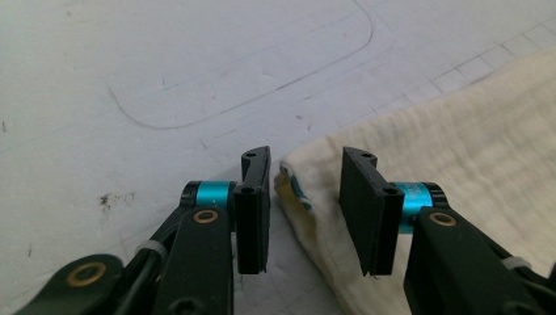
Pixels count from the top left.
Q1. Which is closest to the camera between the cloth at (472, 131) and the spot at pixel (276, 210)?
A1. The spot at pixel (276, 210)

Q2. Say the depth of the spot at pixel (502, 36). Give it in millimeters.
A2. ~167 millimeters

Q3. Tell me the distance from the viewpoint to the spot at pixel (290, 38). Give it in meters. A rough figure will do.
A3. ~0.15 meters

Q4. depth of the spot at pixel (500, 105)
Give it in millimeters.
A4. ~138 millimeters

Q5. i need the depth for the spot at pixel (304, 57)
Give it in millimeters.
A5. ~147 millimeters

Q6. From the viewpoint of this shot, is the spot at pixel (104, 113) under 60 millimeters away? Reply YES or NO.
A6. NO

